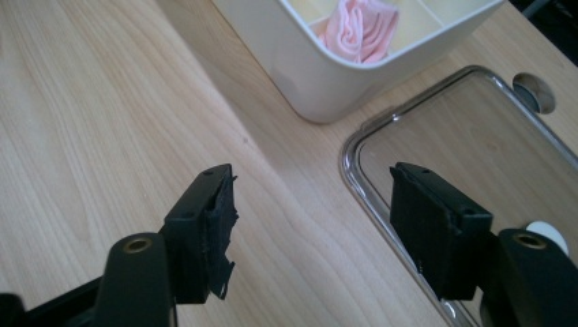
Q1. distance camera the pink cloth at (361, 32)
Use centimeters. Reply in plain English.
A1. 19.6 cm.

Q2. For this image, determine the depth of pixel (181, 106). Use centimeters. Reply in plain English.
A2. Approximately 21.2 cm.

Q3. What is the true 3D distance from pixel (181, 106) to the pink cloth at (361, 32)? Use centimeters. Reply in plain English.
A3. Around 13.5 cm, point to point.

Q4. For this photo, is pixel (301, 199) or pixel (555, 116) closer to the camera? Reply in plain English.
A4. Pixel (301, 199), it seems.

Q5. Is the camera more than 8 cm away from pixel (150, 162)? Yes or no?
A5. yes

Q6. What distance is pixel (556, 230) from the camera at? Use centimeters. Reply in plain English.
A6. It's about 23.2 cm away.

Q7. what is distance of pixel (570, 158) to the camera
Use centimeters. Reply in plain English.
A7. Around 26.7 cm.

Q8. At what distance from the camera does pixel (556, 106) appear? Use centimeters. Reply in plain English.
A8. I'd say 29.5 cm.

